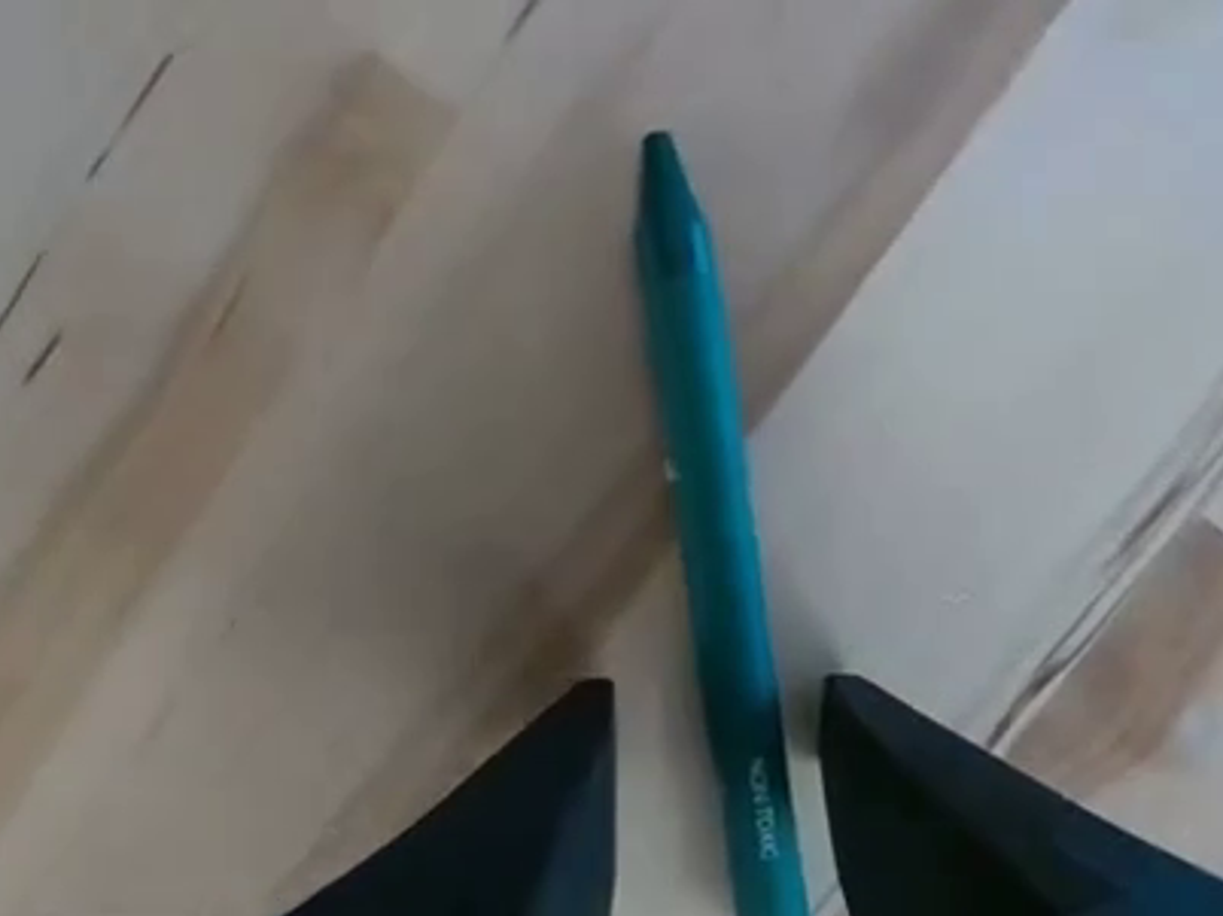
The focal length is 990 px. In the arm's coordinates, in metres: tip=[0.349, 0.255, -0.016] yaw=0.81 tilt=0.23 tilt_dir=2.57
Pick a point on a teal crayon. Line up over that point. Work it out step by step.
Teal crayon: at (707, 521)
Where the gripper would land: (734, 715)
Gap right in the picture ≈ -0.004 m
Gap up in the picture ≈ 0.023 m
Picture right, in the arm's axes = (cos(yaw), sin(yaw)) = (cos(0.81), sin(0.81)) = (0.689, 0.724)
Picture up, in the arm's axes = (-sin(yaw), cos(yaw)) = (-0.724, 0.689)
Move = gap right * picture right + gap up * picture up = -0.004 * (0.689, 0.724) + 0.023 * (-0.724, 0.689) = (-0.019, 0.013) m
Target = tip + move = (0.349, 0.255) + (-0.019, 0.013) = (0.330, 0.268) m
Length of the move = sqrt((-0.019)^2 + 0.013^2) = 0.023 m
Lined up to begin with (within 0.02 m)? 0.023 >= 0.02, so no
